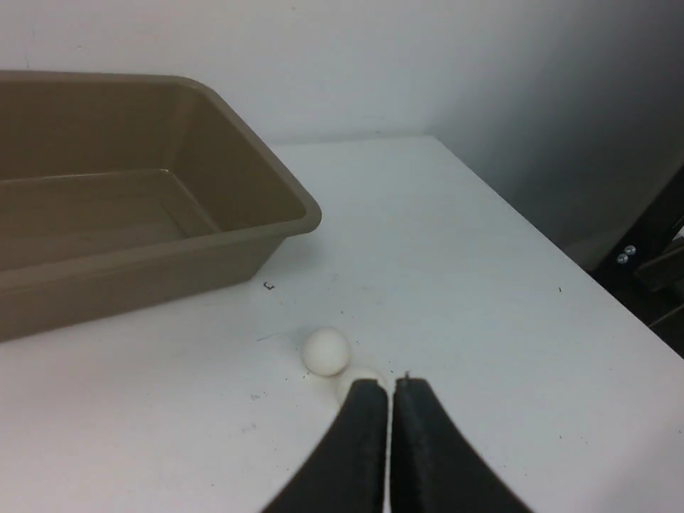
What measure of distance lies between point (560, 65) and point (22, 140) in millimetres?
861

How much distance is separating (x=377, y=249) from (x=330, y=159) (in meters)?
0.168

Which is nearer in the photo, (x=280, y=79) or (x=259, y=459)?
(x=259, y=459)

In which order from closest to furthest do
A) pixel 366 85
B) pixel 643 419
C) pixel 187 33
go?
pixel 187 33
pixel 643 419
pixel 366 85

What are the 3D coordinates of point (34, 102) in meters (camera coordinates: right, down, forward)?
(-0.249, -0.125, 0.542)

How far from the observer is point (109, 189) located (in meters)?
0.616

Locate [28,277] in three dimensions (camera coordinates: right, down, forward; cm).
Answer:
(-18.2, 1.2, 38.7)

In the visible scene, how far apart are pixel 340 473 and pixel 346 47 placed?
2.374ft

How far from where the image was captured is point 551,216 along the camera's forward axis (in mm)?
1637

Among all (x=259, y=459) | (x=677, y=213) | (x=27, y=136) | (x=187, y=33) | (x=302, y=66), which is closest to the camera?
(x=259, y=459)

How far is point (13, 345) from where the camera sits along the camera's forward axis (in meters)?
0.457

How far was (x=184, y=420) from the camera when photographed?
463 mm

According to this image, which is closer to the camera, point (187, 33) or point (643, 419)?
point (187, 33)

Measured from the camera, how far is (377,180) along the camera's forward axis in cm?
83.0

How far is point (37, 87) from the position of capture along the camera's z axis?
0.536m

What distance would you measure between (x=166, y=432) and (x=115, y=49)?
1.113 ft

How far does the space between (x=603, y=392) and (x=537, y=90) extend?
60.8 centimetres

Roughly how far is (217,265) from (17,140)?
205mm

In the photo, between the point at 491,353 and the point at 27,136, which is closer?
the point at 27,136

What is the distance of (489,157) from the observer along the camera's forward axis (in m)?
1.173

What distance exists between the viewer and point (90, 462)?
1.363ft

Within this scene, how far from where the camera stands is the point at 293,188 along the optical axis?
1.860ft

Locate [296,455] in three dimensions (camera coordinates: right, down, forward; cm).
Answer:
(-3.3, 14.7, 47.5)
